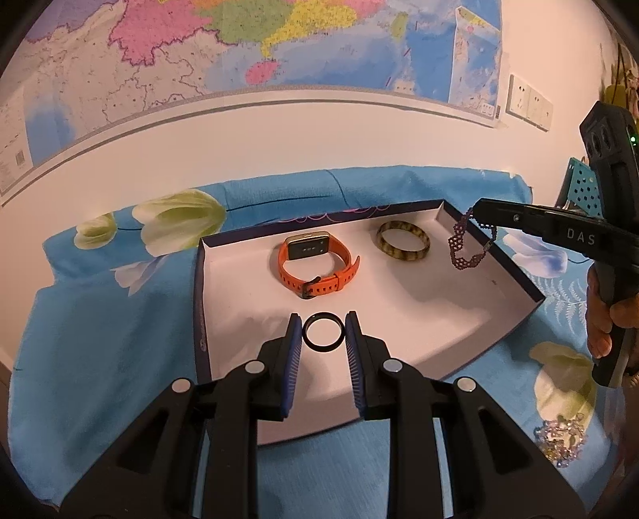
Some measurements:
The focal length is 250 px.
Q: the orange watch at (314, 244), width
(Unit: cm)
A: About 6.7 cm across.
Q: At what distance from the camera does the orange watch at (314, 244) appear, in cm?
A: Approximately 23.1 cm.
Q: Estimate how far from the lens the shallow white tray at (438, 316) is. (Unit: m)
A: Looks like 0.191 m.
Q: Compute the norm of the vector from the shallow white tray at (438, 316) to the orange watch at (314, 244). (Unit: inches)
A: About 5.2 in apart.
